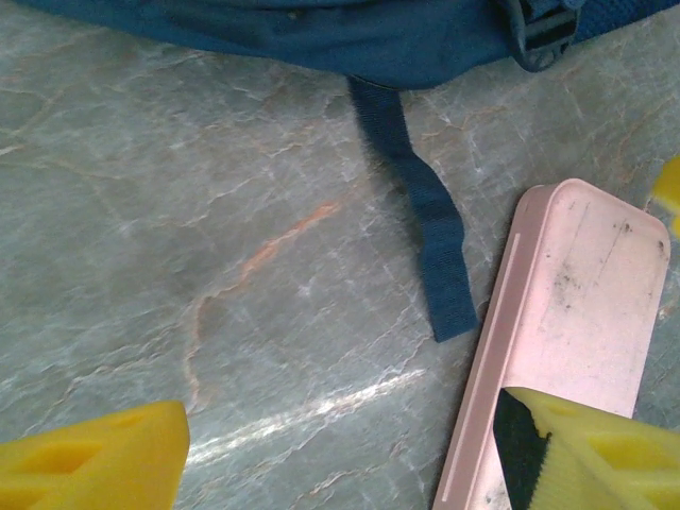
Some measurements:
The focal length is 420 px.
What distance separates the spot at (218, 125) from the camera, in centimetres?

17.7 centimetres

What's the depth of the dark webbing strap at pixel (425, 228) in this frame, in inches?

7.5 inches

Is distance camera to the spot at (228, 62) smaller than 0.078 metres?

Nope

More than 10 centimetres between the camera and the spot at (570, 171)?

Yep

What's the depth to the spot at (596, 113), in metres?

0.243 metres

